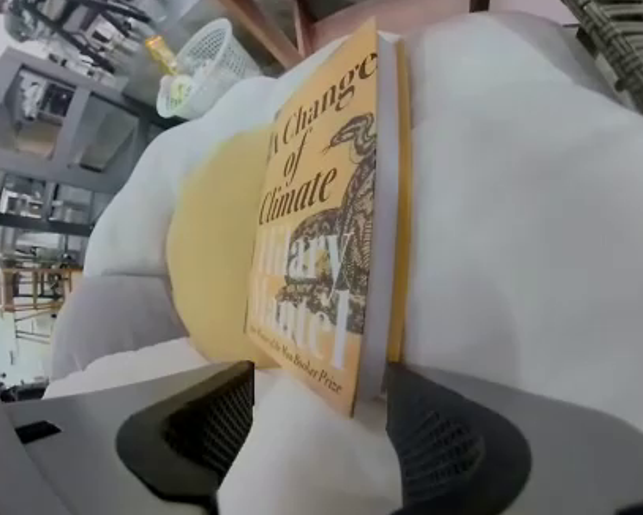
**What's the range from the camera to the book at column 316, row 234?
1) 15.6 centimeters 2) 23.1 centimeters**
1) 15.6 centimeters

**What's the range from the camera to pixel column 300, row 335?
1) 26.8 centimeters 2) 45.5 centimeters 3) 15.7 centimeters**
3) 15.7 centimeters

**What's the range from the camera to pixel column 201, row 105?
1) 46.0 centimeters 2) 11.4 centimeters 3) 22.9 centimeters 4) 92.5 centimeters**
1) 46.0 centimeters

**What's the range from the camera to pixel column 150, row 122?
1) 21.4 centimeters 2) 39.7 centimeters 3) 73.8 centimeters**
3) 73.8 centimeters

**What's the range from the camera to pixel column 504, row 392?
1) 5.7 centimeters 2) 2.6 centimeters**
1) 5.7 centimeters

